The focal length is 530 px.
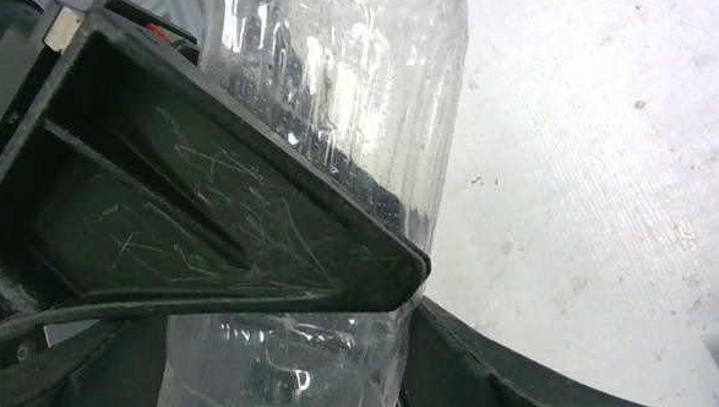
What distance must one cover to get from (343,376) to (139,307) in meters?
0.054

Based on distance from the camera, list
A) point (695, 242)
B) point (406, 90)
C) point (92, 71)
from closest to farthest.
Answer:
point (92, 71) < point (406, 90) < point (695, 242)

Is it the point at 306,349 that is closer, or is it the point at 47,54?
the point at 47,54

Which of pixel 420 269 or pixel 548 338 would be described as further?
pixel 548 338

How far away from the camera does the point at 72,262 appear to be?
0.364ft

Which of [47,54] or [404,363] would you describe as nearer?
[47,54]

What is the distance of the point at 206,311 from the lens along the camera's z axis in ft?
0.352

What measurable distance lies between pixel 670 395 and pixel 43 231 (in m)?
0.436

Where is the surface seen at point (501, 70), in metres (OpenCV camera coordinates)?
(0.119, -0.113, 0.476)

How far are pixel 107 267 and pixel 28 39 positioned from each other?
50mm

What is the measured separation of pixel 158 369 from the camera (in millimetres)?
125

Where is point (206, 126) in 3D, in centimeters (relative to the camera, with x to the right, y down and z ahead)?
(-3.1, -1.5, 10.4)

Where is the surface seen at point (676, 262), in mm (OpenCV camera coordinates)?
(229, 44, 413)

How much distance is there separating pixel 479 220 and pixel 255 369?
0.361 m

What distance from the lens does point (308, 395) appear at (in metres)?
0.132

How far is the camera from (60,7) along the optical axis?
10.3 cm

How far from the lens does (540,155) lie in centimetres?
45.6

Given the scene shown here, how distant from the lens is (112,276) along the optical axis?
111 mm

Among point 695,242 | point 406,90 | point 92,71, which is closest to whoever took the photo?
point 92,71

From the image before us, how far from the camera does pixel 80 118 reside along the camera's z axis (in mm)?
101

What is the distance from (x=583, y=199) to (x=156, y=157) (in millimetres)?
398

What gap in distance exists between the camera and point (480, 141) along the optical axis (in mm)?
475

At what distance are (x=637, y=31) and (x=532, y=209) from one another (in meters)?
0.155
